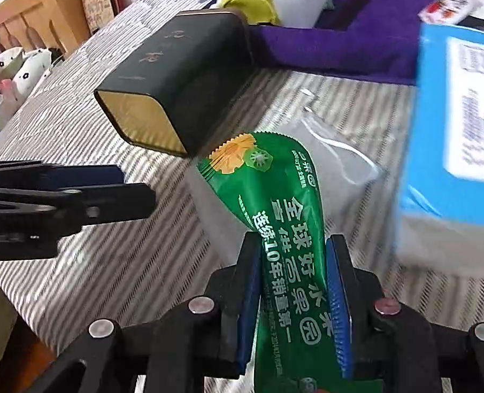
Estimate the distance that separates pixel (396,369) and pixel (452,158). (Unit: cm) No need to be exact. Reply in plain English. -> ~10 cm
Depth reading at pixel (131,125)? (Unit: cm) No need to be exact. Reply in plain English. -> Estimated at 25 cm.
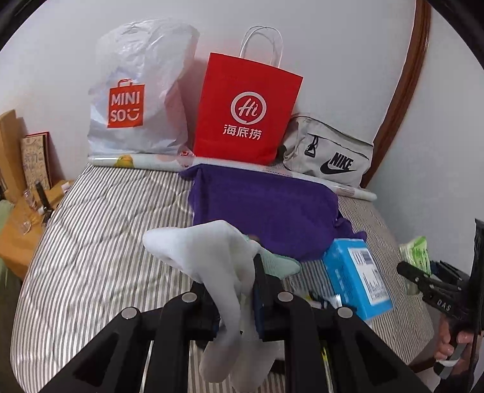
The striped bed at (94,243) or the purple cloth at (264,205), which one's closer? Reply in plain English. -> Should be the striped bed.
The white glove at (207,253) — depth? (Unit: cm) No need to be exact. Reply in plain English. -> Estimated at 9 cm.
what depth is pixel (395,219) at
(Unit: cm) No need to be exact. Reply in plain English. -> Close to 61 cm.
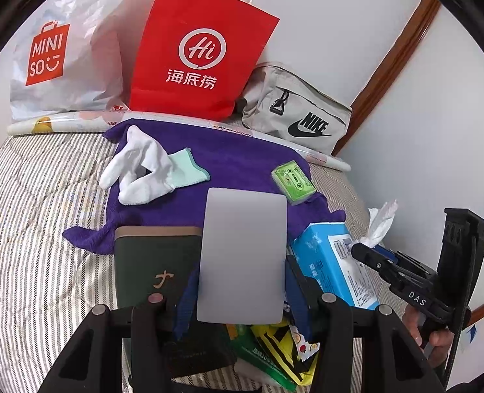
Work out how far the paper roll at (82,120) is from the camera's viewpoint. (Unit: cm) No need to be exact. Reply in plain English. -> 23 cm, roughly.
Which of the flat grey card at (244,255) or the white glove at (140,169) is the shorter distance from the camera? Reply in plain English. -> The flat grey card is closest.
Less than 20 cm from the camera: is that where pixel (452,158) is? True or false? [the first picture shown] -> true
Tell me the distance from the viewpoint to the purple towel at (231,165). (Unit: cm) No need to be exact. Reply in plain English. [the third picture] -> 35 cm, roughly.
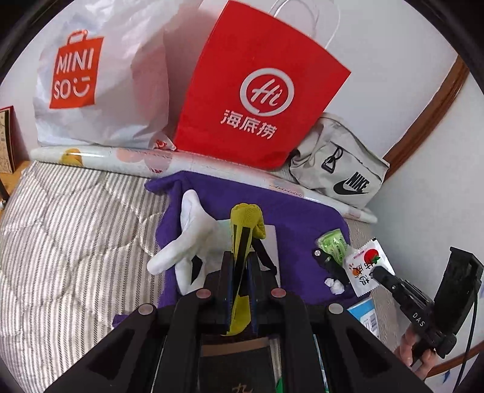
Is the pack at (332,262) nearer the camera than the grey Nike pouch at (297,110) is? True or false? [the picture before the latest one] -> true
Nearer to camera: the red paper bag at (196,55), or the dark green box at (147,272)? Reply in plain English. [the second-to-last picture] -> Looks like the dark green box.
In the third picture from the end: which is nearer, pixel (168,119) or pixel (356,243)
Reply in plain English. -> Pixel (356,243) is closer.
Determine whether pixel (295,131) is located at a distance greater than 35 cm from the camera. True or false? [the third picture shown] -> true
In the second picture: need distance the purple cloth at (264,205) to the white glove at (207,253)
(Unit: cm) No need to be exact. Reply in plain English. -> roughly 33 cm
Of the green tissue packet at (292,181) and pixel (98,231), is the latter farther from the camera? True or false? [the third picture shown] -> false
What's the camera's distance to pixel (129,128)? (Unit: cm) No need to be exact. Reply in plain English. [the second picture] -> About 34 cm from the camera.
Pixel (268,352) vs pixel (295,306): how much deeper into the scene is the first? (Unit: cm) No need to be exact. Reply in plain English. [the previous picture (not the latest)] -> Pixel (268,352) is 7 cm farther back.
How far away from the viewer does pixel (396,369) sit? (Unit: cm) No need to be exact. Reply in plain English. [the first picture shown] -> Looks like 6 cm.
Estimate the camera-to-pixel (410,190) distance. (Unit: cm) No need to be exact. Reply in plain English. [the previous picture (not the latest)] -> It's 48 cm away.
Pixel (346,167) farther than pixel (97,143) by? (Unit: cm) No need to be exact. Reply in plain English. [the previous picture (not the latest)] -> It's 32 cm farther away.
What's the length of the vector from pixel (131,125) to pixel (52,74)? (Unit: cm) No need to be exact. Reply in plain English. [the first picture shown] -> I'd say 33 cm.
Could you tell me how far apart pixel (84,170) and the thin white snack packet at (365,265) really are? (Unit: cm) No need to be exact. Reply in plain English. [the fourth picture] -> Looks like 42 cm.
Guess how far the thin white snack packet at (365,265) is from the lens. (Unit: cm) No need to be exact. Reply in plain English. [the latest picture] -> I'd estimate 20 cm.
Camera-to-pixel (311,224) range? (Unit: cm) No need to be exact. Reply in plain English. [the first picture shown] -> 12 cm.
